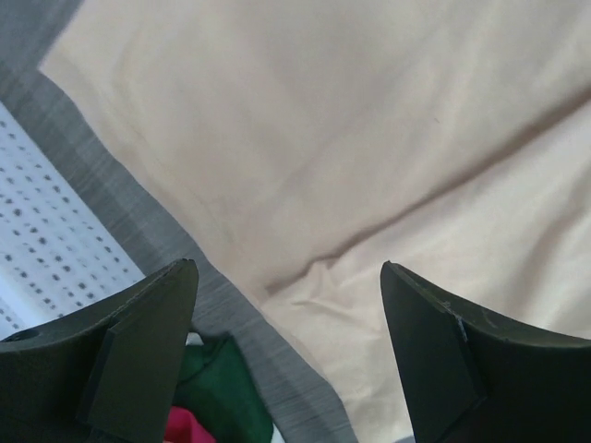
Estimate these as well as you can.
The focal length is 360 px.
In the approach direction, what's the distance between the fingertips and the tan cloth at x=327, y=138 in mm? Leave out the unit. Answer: 92
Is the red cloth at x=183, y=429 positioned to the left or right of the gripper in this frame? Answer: left
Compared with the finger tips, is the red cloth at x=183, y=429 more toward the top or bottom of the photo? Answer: bottom
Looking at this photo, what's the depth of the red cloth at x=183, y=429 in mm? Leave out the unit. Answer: 255
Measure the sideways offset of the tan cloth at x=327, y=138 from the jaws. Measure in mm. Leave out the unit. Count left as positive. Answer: -22
